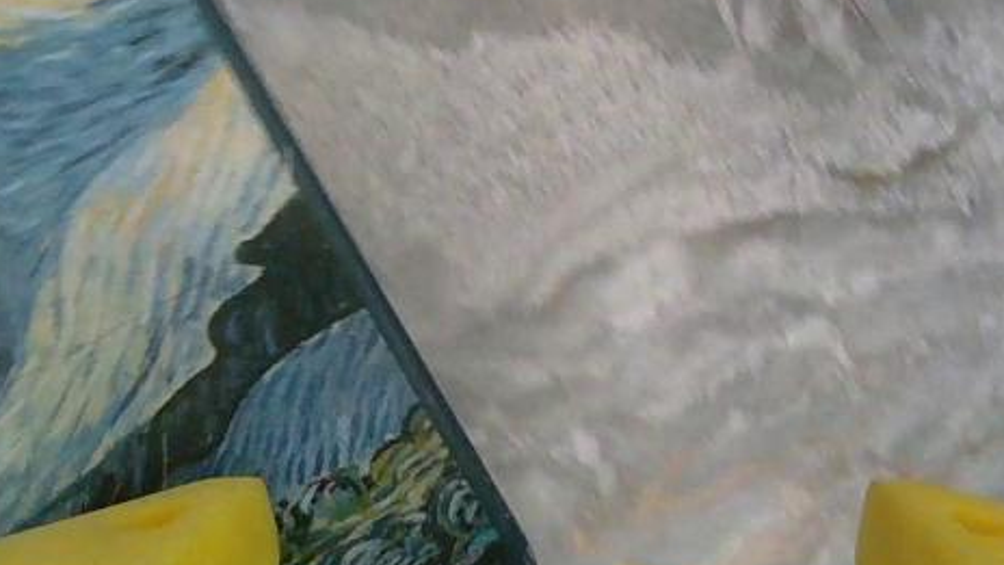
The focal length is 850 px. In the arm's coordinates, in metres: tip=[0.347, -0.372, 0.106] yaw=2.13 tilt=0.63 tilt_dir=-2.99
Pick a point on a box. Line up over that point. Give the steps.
Box: pixel (89, 230)
Spot straight below the gripper: (453, 434)
Offset right in the picture ≈ -0.070 m
Offset up in the picture ≈ 0.039 m
Picture right, in the arm's axes = (cos(yaw), sin(yaw)) = (cos(2.13), sin(2.13)) = (-0.531, 0.848)
Picture up, in the arm's axes = (-sin(yaw), cos(yaw)) = (-0.848, -0.531)
Move = offset right * picture right + offset up * picture up = -0.070 * (-0.531, 0.848) + 0.039 * (-0.848, -0.531) = (0.004, -0.080) m
Goal = tip + move = (0.347, -0.372) + (0.004, -0.080) = (0.351, -0.452) m
Distance to move = sqrt(0.004^2 + (-0.080)^2) = 0.080 m
Lined up before the move (within 0.02 m)? 0.080 >= 0.02, so no
